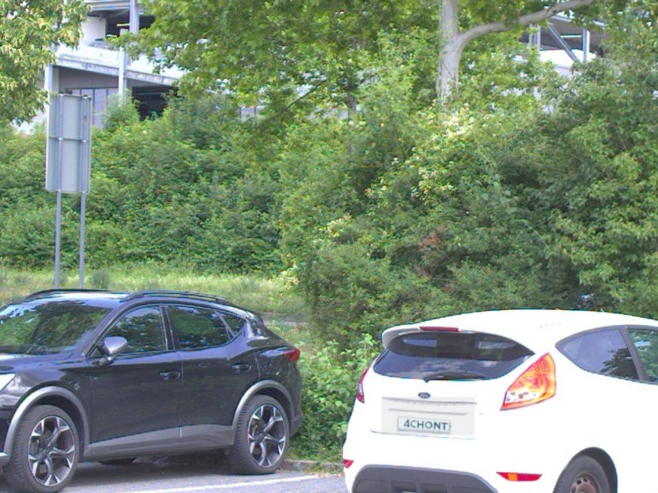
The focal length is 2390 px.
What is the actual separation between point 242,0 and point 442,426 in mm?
22262

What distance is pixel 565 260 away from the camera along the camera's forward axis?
25130mm

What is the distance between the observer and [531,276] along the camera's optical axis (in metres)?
25.1

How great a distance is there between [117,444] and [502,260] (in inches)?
324

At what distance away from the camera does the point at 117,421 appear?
59.8 ft

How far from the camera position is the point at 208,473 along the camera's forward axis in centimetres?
1992

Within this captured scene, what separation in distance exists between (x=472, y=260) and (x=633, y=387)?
35.9ft

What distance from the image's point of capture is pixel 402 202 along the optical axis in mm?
26624

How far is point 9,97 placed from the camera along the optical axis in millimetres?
20405

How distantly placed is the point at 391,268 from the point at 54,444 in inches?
337

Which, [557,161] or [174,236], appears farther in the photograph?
[174,236]

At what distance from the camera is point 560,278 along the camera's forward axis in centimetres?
2494

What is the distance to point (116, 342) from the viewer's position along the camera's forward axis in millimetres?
18353

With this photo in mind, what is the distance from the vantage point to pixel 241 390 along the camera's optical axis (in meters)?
19.2

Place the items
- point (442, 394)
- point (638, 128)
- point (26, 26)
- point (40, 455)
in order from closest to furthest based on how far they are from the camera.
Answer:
point (442, 394)
point (40, 455)
point (26, 26)
point (638, 128)

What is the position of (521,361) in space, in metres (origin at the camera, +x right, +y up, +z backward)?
(1.17, -0.69, -14.50)

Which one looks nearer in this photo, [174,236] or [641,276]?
[641,276]

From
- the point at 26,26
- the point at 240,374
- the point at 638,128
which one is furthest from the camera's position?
the point at 638,128

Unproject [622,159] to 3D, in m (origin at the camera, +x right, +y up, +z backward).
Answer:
(2.98, 0.87, -24.39)

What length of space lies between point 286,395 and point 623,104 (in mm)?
6182

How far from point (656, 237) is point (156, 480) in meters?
7.02

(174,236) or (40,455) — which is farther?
(174,236)

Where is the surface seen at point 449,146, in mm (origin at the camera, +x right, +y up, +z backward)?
(1310, 1073, -25951)
